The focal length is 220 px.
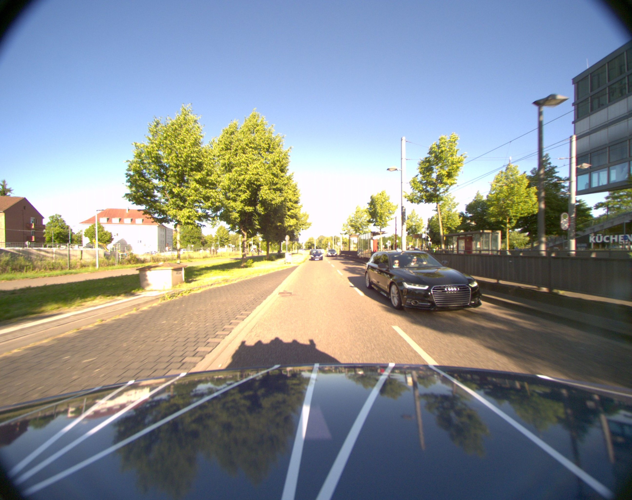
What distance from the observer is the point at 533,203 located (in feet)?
62.5

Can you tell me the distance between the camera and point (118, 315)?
17.1ft

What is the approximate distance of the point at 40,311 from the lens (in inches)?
217

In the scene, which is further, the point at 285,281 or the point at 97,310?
the point at 285,281

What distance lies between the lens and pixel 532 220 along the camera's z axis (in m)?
28.7

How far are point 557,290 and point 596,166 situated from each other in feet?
160

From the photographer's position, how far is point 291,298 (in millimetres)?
8138

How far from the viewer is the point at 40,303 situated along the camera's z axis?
6429 millimetres

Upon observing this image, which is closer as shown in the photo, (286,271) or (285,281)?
(285,281)

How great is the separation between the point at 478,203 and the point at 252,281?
43.0 metres

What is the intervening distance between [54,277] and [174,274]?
11343mm

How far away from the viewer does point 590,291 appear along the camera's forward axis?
421 cm

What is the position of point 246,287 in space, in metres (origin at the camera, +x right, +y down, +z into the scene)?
(-3.14, 1.54, 9.77)

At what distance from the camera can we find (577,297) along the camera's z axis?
4.46 metres

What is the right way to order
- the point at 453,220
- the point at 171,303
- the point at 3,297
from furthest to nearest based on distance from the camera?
the point at 453,220
the point at 3,297
the point at 171,303

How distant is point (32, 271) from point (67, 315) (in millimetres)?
13909

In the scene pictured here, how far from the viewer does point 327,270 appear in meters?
16.9

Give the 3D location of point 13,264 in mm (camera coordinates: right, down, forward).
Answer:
(-17455, 698, 12733)

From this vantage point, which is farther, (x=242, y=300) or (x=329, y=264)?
(x=329, y=264)

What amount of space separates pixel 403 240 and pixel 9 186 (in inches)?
3678

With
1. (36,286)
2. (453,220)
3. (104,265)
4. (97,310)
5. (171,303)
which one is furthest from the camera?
(453,220)

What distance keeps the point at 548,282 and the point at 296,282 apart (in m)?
9.20

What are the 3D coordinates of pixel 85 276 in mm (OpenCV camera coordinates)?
(-14484, 1514, 13883)
